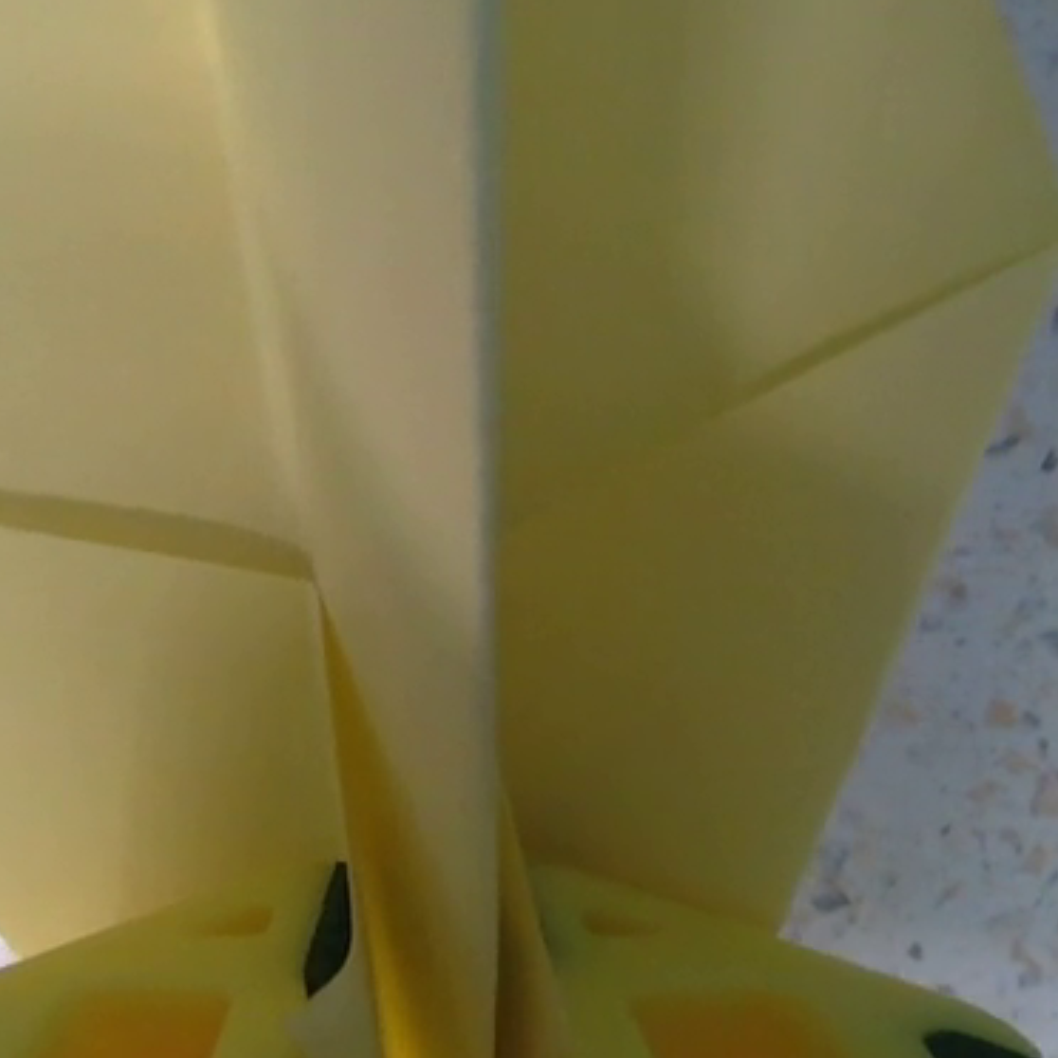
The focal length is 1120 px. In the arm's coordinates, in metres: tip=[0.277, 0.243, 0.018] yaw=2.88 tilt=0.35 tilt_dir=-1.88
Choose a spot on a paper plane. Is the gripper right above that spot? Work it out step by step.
Paper plane: pixel (348, 325)
Where the gripper would land: (424, 919)
Gap right in the picture ~ -0.006 m
Gap up in the picture ~ 0.049 m
Picture right, in the arm's axes = (cos(yaw), sin(yaw)) = (cos(2.88), sin(2.88)) = (-0.966, 0.259)
Picture up, in the arm's axes = (-sin(yaw), cos(yaw)) = (-0.259, -0.966)
Move = gap right * picture right + gap up * picture up = -0.006 * (-0.966, 0.259) + 0.049 * (-0.259, -0.966) = (-0.007, -0.049) m
Goal = tip + move = (0.277, 0.243) + (-0.007, -0.049) = (0.270, 0.194) m
Length of the move = sqrt((-0.007)**2 + (-0.049)**2) = 0.049 m
Lined up (within 0.02 m)? 0.049 >= 0.02, so no
